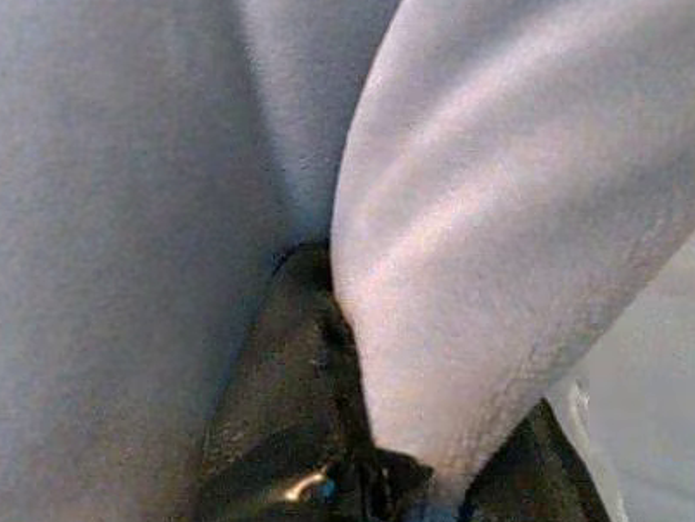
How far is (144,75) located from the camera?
7.7 centimetres

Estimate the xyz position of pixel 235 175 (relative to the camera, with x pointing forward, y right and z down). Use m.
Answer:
(0.082, -0.013, -0.010)

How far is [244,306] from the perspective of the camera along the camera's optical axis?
0.274 feet

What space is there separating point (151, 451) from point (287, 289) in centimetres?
2.3

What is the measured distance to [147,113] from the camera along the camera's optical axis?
0.077 metres

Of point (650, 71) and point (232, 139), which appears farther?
point (232, 139)

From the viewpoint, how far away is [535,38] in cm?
6.2

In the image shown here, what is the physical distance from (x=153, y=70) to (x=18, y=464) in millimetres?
44

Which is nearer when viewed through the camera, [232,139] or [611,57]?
[611,57]

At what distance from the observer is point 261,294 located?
0.085 metres

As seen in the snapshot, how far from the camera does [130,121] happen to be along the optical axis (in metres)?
0.077

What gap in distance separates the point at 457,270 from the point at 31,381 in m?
0.043

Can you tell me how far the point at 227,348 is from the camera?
8.2 cm

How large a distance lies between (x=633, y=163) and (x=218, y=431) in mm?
43

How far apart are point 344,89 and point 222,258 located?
0.024m

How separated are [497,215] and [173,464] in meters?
0.043

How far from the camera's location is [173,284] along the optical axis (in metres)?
0.079

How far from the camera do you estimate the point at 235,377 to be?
69 millimetres

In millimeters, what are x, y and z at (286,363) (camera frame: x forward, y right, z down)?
(68, -6, 10)

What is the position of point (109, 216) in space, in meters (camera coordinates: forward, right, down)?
(0.075, -0.026, -0.005)
